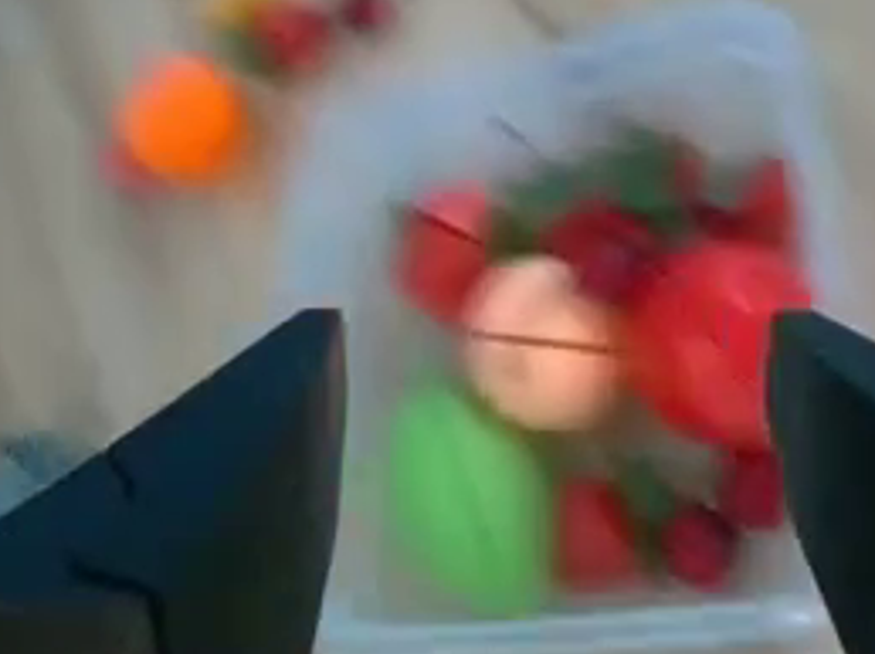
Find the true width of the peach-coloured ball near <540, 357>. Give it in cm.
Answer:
Approximately 4.4cm.
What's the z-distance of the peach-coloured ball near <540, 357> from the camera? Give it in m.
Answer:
That's 0.317m.
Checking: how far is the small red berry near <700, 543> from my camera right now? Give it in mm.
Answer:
Depth: 308mm.
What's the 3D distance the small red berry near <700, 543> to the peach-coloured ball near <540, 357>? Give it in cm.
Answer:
Looks like 6.8cm.
